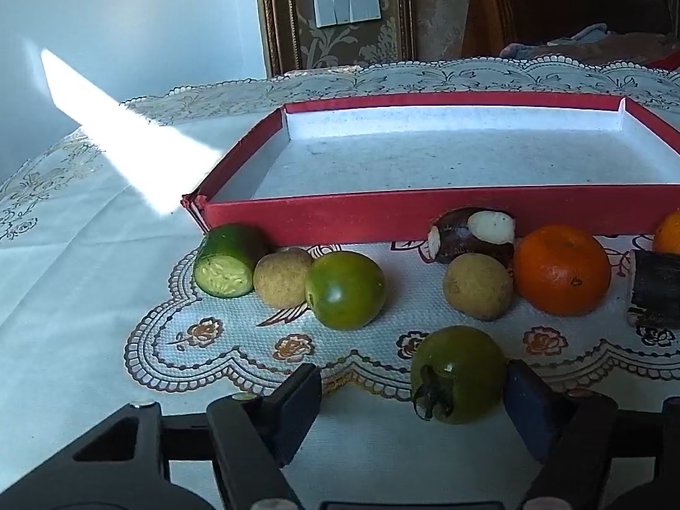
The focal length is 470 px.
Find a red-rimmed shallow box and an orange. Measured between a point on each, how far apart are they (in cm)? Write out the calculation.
Red-rimmed shallow box: pixel (370, 168), depth ≈ 33.6 cm
Orange: pixel (560, 264), depth ≈ 18.7 cm
Gap across the image ≈ 11.5 cm
Depth gap = 33.6 - 18.7 = 14.9 cm
Distance = sqrt(gap across the image^2 + depth gap^2) = sqrt(11.5^2 + 14.9^2) = 18.8 cm
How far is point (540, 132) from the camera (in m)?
0.387
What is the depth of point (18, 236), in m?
0.289
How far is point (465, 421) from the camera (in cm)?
15.1
